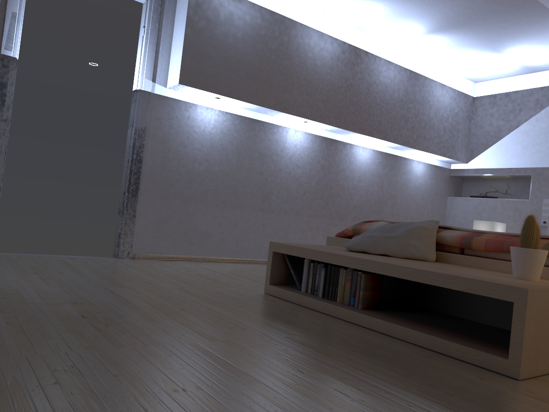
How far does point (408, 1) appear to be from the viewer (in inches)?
158

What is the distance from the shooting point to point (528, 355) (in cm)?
160

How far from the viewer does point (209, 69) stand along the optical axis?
3756mm

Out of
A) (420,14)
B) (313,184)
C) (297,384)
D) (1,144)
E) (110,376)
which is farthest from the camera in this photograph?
(313,184)

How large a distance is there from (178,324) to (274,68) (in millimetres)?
2853

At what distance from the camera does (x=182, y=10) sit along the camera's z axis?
146 inches

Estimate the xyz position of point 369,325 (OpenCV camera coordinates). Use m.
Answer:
(0.42, 0.53, 2.12)

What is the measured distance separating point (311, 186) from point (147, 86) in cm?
185

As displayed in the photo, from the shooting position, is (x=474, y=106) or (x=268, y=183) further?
(x=474, y=106)

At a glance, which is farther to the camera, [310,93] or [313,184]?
[313,184]

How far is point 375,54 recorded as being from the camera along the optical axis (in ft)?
15.9

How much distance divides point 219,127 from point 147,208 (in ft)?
3.09

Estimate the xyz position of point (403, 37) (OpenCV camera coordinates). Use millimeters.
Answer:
(1295, -1687, 4757)

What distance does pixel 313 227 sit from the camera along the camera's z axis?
4.76 meters

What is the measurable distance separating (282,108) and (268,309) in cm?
232

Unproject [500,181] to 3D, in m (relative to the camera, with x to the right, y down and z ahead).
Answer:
(2.77, -0.30, 5.83)

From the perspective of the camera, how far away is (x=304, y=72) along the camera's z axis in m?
4.32

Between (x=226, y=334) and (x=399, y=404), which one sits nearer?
(x=399, y=404)

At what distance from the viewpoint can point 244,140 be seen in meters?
4.24

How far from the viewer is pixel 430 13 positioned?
13.7 feet

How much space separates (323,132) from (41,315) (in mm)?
3511

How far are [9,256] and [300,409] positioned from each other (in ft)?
8.79

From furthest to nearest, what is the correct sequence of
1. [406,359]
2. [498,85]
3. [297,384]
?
[498,85] → [406,359] → [297,384]
